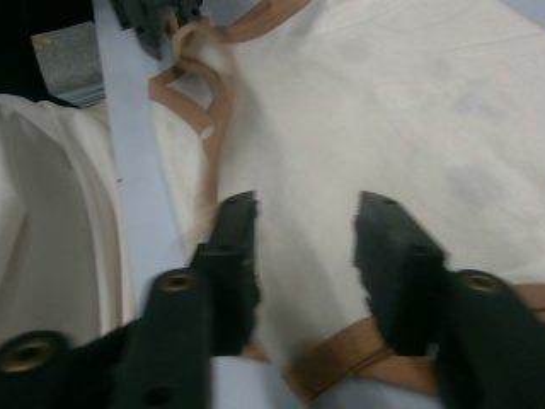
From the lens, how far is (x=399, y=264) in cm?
7.4

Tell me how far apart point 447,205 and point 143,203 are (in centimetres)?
14.0

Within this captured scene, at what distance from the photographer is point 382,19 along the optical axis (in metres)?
0.238

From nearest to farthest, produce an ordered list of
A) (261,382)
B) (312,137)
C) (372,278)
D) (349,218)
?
(372,278), (261,382), (349,218), (312,137)

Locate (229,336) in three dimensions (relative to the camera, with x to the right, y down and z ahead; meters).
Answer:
(-0.009, 0.029, 0.080)

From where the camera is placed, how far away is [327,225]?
0.160m

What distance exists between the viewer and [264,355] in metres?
0.135

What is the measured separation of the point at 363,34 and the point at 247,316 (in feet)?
0.684

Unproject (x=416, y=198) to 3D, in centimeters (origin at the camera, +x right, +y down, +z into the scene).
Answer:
(6.3, -0.3, 16.2)

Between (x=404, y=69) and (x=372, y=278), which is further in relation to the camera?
(x=404, y=69)

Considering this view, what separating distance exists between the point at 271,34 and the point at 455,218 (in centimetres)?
16.6

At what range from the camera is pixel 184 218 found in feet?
0.560

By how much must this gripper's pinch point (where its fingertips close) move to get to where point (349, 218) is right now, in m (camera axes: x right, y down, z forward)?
(0.025, 0.000, 0.048)

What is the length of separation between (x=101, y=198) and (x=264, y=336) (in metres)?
0.152

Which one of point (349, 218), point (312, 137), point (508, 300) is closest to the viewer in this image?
point (508, 300)

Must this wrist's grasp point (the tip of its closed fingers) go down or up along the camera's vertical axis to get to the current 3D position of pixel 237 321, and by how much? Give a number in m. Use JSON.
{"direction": "down", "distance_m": 0.019}

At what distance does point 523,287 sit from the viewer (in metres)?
0.131

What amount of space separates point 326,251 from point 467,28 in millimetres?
172

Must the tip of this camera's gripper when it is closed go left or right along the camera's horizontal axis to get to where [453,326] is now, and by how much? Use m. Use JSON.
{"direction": "right", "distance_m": 0.022}

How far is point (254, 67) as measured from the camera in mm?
227

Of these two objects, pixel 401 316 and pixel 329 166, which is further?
pixel 329 166

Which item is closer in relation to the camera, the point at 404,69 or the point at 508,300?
the point at 508,300

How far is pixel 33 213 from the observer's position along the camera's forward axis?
18.7 centimetres

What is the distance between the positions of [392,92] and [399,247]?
148mm

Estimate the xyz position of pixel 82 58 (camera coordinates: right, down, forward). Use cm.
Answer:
(-74.0, -56.8, 142.8)

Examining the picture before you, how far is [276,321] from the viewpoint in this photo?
0.141 meters

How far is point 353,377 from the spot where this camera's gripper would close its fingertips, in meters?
0.059
